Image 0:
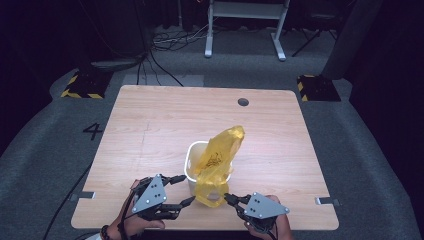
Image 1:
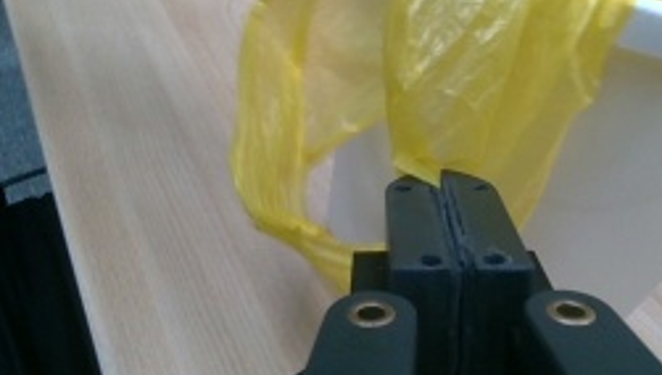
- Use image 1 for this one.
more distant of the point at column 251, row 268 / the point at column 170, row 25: The point at column 170, row 25.
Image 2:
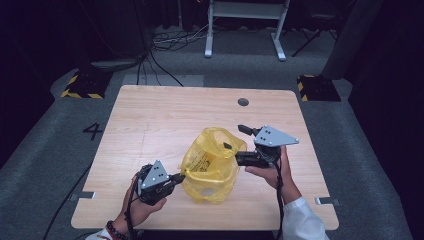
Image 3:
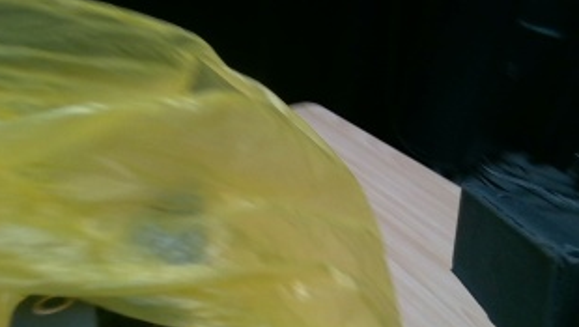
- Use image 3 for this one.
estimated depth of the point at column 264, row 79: 1475 millimetres.
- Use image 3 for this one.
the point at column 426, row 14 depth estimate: 1431 millimetres.
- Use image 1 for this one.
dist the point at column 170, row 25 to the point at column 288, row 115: 236 millimetres.
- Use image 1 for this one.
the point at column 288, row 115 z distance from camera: 146 millimetres.
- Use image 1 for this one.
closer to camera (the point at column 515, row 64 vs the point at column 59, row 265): The point at column 515, row 64.
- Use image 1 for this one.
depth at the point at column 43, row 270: 300 millimetres.
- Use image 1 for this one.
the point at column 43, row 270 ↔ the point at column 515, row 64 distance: 276 millimetres.
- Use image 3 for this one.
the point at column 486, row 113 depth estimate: 1534 millimetres.
